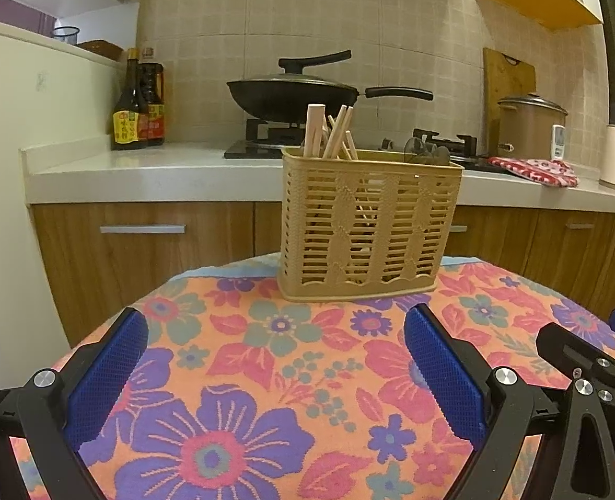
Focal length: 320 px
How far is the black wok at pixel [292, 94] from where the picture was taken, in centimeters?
59 centimeters, roughly.

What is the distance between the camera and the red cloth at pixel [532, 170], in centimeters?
It's roughly 56 centimeters from the lens.

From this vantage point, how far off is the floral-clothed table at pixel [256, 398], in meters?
Roughly 0.21 meters from the viewpoint.

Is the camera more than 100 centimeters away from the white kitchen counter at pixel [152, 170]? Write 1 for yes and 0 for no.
0

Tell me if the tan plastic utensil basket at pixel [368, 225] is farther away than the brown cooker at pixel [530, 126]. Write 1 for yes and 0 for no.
0

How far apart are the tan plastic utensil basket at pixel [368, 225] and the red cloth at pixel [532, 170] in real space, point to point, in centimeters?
Estimated: 52 centimeters.

